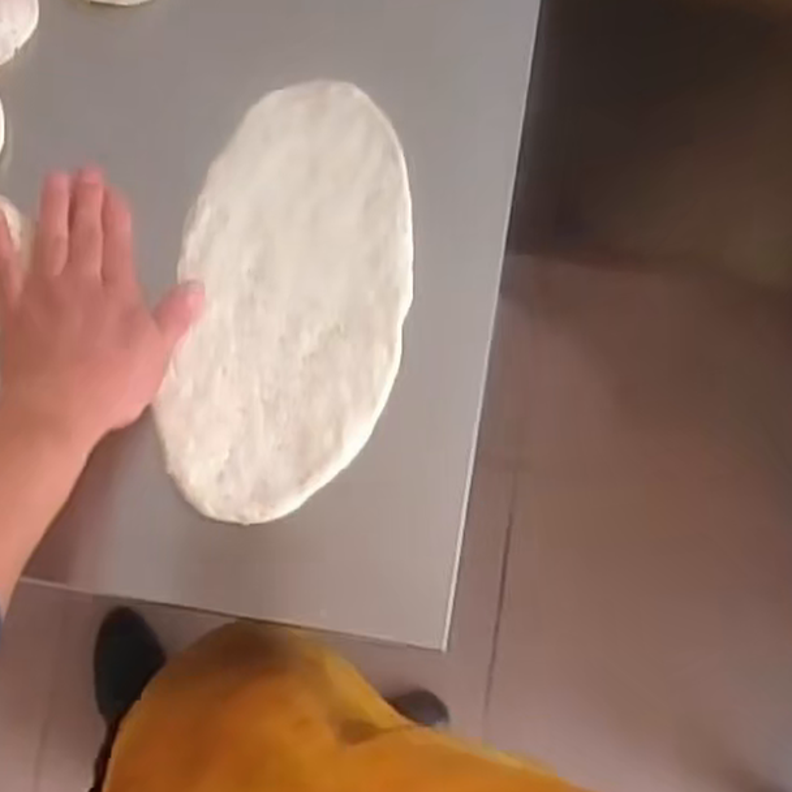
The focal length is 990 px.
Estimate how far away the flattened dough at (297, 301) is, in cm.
62.8
